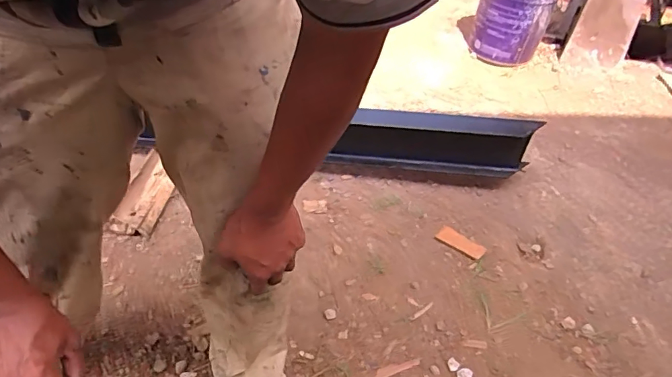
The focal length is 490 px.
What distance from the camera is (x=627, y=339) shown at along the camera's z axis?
3.688ft

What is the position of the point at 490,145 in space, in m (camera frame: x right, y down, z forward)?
(0.436, -0.123, 1.424)

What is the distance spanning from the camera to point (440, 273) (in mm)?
1212

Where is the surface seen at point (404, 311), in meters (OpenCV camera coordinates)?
(0.155, 0.283, 1.140)

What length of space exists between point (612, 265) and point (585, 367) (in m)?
0.329

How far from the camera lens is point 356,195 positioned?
1.403m

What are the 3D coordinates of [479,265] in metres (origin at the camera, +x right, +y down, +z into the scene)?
(0.350, 0.189, 1.235)

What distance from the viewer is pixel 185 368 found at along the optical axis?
1000 mm

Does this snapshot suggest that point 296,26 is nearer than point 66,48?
No

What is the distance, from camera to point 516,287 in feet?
3.948

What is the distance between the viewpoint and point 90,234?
655mm

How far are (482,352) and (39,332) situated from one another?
2.886 ft

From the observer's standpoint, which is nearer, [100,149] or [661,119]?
[100,149]

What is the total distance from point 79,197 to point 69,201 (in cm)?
1.4

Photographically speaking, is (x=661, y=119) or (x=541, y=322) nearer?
(x=541, y=322)

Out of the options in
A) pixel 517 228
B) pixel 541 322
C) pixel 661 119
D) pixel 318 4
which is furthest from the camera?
pixel 661 119

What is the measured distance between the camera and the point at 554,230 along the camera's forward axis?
4.433 ft

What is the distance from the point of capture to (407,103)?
184.2cm

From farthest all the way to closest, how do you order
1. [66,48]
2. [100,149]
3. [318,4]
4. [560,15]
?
[560,15] → [100,149] → [66,48] → [318,4]

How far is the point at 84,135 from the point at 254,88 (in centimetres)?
20.5

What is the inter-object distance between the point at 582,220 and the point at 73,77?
1.298m

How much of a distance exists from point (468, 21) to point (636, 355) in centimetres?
154.0

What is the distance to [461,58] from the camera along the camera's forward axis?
206.6 cm
